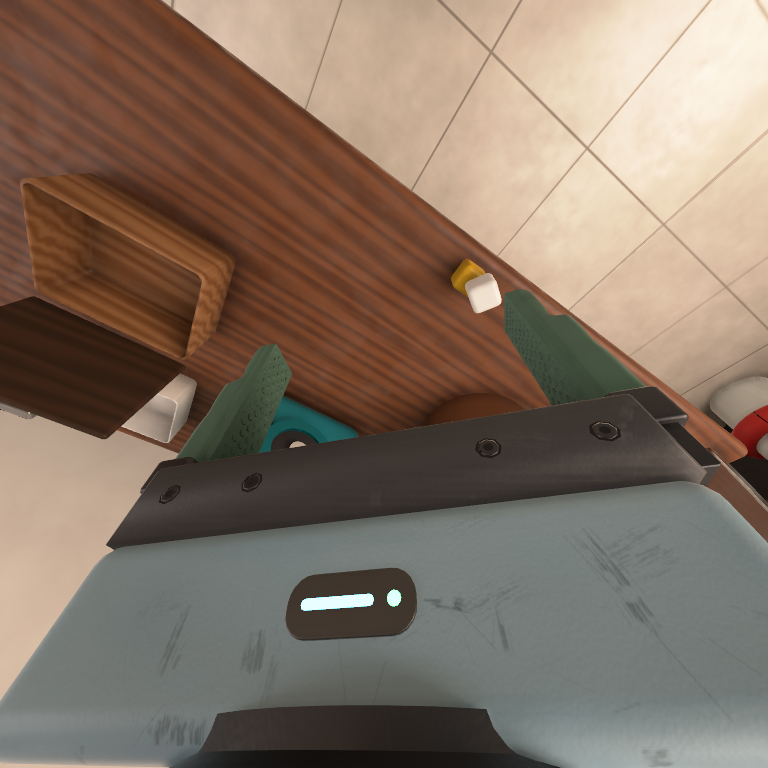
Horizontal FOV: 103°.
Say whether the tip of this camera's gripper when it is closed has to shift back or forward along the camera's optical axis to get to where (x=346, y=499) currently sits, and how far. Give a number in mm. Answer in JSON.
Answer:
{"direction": "back", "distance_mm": 93}

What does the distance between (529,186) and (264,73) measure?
2.773ft

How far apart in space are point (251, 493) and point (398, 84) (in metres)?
1.17

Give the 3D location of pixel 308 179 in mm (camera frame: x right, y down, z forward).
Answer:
(-85, -231, 344)

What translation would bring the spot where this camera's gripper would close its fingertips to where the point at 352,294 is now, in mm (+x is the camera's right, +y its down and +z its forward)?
(-46, -101, 272)

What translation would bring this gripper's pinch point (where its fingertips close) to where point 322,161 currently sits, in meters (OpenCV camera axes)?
(-0.069, -0.220, 0.181)

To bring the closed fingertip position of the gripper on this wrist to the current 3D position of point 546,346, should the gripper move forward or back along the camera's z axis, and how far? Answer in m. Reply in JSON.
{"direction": "back", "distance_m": 0.051}

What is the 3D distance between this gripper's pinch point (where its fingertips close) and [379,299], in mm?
289

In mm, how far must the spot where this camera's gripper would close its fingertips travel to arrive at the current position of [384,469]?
99

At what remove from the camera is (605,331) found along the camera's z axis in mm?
1251

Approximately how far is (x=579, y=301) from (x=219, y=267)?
50.07 inches

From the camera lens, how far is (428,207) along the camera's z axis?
1.175 ft

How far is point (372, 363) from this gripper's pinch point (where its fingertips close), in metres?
0.34

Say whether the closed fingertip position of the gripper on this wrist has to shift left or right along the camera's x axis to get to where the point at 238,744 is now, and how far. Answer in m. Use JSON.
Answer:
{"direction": "left", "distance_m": 0.018}

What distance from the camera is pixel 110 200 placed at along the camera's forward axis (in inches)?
13.31

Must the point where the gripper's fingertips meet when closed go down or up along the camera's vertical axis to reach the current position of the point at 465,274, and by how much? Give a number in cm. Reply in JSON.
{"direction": "up", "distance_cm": 10.7}

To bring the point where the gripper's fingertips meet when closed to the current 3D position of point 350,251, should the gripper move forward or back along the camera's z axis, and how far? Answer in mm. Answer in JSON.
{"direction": "forward", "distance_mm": 237}

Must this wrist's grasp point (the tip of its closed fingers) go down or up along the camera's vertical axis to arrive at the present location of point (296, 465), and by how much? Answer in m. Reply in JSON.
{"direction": "down", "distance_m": 0.041}

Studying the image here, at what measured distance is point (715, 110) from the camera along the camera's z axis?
83.3cm

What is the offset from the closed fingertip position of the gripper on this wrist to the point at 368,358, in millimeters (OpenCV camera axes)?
(-27, -17, 336)
